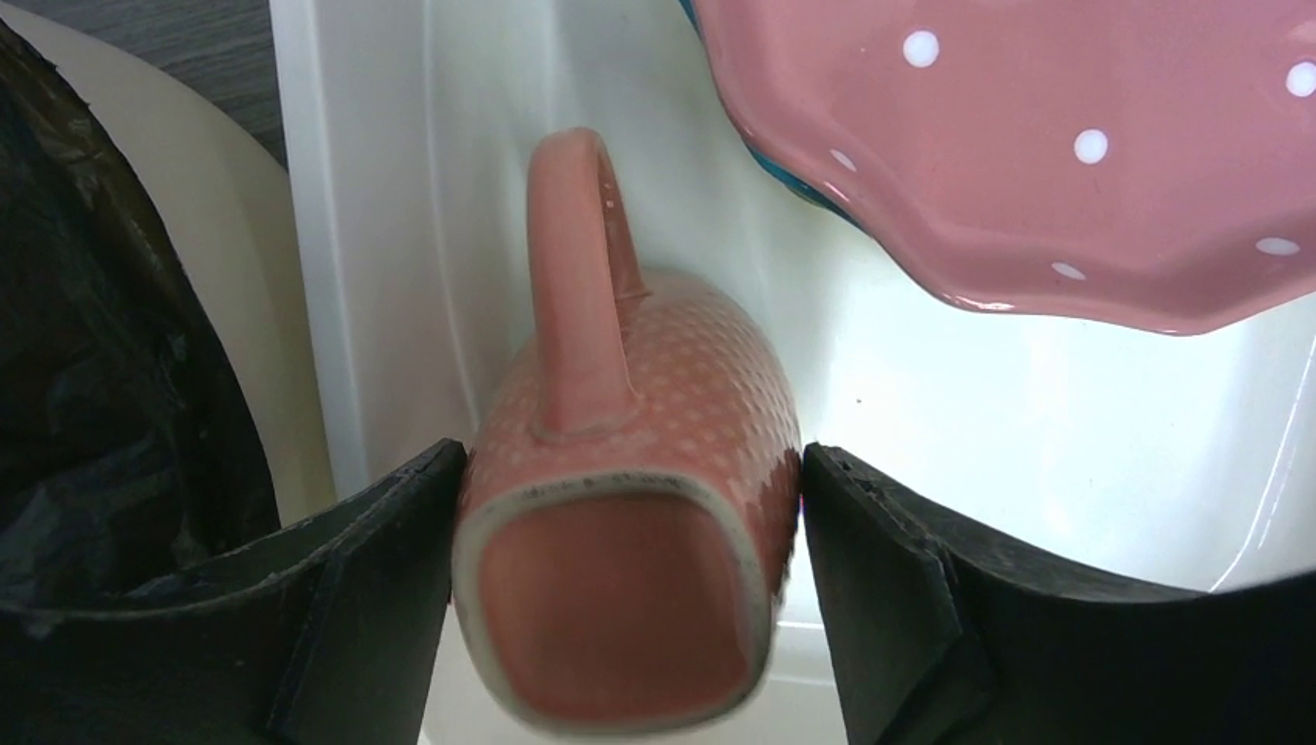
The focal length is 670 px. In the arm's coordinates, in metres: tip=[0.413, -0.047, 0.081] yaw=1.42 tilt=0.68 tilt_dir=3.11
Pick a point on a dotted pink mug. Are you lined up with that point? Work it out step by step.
Dotted pink mug: pixel (652, 357)
Where the gripper would land if lowered vertically: (643, 456)
Gap right in the image ≈ 0.005 m
Gap up in the image ≈ 0.027 m
Image right, in the arm's axes = (cos(yaw), sin(yaw)) = (cos(1.42), sin(1.42)) = (0.150, 0.989)
Image up, in the arm's axes = (-sin(yaw), cos(yaw)) = (-0.989, 0.150)
Move = gap right · image right + gap up · image up = 0.005 · (0.150, 0.989) + 0.027 · (-0.989, 0.150) = (-0.026, 0.009) m
Target = tip + move = (0.413, -0.047) + (-0.026, 0.009) = (0.387, -0.038) m
Distance to move = √((-0.026)² + 0.009²) = 0.028 m
Lined up (within 0.02 m)? 0.028 ≥ 0.02, so no
